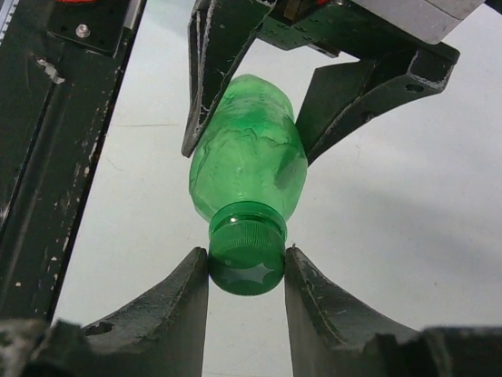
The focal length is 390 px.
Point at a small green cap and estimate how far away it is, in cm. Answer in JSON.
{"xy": [245, 242], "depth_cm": 14.2}
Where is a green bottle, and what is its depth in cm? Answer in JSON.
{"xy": [248, 164], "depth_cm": 17.3}
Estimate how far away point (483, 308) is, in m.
0.547
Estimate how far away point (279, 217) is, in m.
0.161
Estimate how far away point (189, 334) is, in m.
0.097
